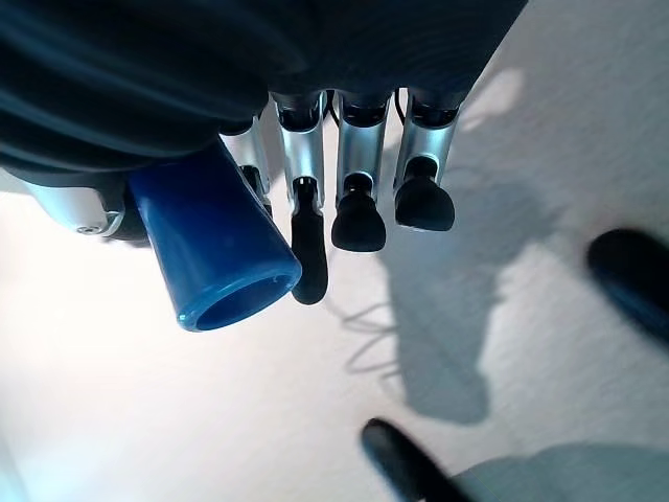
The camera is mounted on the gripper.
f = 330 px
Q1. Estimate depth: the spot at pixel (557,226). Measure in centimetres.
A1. about 36.1 centimetres

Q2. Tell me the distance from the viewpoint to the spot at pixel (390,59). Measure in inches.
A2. about 2.7 inches

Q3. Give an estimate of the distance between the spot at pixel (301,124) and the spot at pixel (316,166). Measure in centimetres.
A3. about 2.1 centimetres

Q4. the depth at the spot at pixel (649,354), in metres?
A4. about 0.333 metres

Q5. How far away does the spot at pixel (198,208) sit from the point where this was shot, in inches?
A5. about 3.0 inches

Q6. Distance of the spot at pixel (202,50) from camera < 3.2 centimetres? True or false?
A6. false

